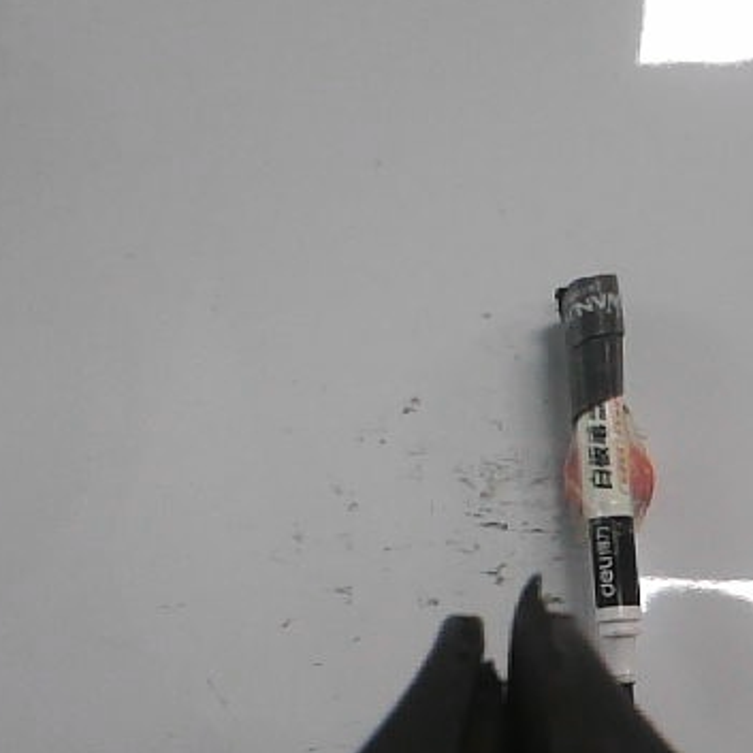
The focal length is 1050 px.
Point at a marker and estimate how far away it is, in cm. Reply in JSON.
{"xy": [606, 457], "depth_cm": 32.9}
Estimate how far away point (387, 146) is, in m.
0.375
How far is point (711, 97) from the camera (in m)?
0.376
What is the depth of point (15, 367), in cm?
36.2
